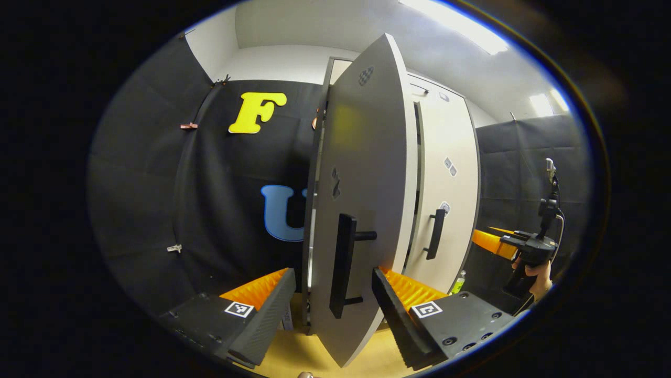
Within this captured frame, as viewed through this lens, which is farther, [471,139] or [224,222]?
[224,222]

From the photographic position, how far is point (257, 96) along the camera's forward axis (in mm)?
778

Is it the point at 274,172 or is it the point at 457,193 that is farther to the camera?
the point at 274,172

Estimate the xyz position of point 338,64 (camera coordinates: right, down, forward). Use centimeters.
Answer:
(1.3, -47.6, 40.3)

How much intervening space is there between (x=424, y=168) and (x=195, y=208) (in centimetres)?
102.7

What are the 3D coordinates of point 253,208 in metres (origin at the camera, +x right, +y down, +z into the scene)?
(-0.429, 0.098, 0.806)

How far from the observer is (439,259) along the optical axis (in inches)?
16.06

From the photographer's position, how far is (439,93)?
16.69 inches

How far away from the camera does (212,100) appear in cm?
66.0

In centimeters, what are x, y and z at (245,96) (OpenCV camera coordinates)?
(-53.9, -64.6, 74.9)

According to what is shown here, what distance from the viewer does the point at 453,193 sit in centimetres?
40.2

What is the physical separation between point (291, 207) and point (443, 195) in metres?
0.728

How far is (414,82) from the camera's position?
0.419m

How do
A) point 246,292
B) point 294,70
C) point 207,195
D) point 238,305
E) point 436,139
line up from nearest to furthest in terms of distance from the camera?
point 238,305
point 246,292
point 436,139
point 207,195
point 294,70

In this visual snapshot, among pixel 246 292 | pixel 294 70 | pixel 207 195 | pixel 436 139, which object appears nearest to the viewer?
pixel 246 292

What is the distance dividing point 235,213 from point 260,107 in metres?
0.692

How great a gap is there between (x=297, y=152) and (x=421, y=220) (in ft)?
2.418

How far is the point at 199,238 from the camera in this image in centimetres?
66.8

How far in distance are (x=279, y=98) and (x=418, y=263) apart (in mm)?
1127

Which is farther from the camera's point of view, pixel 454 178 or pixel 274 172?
pixel 274 172

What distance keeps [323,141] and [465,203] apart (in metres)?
0.482

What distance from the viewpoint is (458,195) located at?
16.03 inches

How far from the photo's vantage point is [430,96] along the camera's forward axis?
16.57 inches
